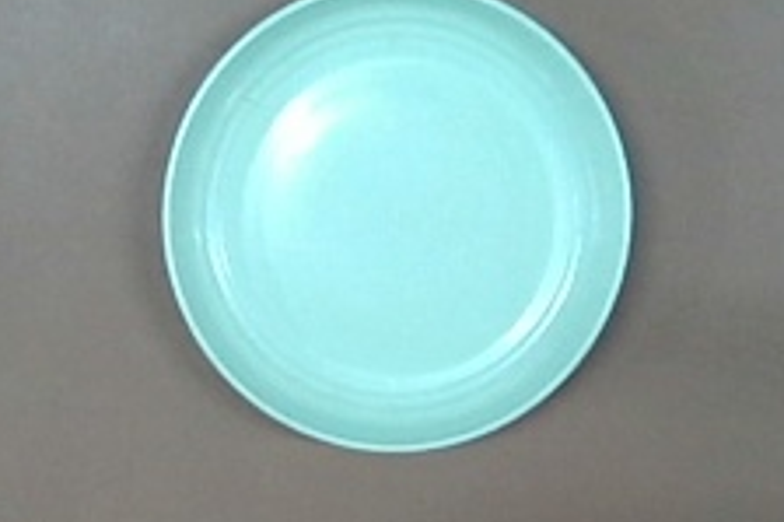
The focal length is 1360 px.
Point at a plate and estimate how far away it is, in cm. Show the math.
Position in the image: (397, 208)
Opposite edges: (162, 215), (628, 215)
Size in pixels = 628 - 162 = 466 px
Real size ≈ 19.8 cm
Distance = focal length * real size / size in pixels = 1360 * 19.8 / 466 = 57.8 cm
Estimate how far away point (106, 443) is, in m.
0.628
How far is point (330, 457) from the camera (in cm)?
62.5
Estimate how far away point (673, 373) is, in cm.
61.1
